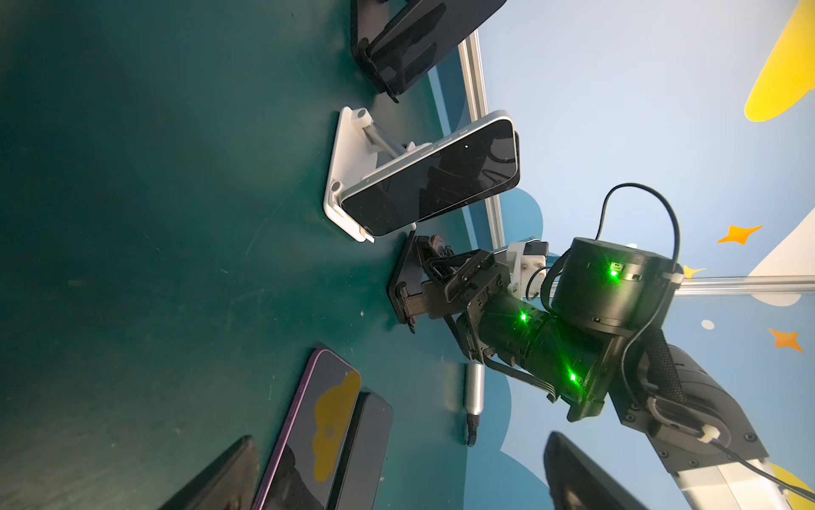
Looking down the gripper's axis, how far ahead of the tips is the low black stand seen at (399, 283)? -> about 9.9in
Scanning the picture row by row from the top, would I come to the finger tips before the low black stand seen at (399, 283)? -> no
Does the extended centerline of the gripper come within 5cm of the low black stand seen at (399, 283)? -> no
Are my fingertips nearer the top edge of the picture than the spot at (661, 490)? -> yes
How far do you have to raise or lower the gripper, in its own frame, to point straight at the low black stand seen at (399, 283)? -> down: 2.8in
